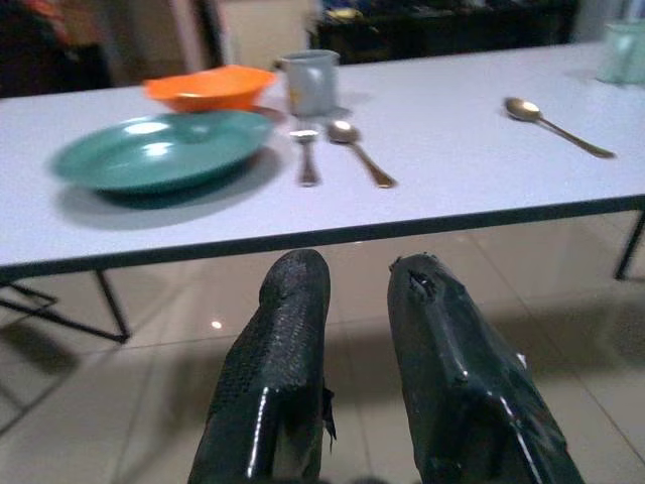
**the grey mug at (309,82) further than 90 cm from cam**
no

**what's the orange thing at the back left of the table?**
It's an orange bowl.

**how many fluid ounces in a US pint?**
There are 16 US fluid ounces in a US pint.

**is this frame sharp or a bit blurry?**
It's a bit blurry, with soft edges on the things on the table.

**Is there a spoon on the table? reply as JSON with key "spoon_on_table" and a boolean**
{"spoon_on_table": true}

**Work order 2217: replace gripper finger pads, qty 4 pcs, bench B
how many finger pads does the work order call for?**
4 pcs

